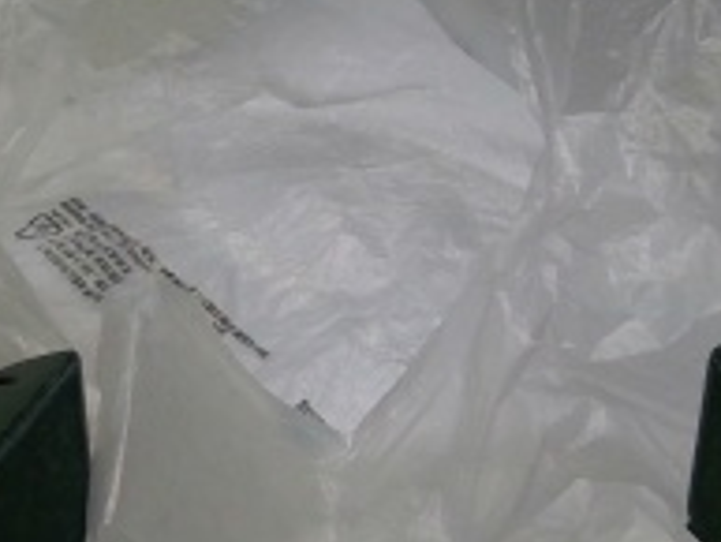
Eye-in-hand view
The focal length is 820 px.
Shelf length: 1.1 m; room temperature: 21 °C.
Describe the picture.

A blurry close-up of crumpled, translucent whitish plastic with some black print on it, between two dark gripper jaws at the lower edges.

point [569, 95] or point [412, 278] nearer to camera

point [569, 95]

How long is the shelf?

1.1 m

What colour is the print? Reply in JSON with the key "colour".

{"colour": "black"}

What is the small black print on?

On the crumpled plastic.

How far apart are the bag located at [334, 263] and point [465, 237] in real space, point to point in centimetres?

4.7

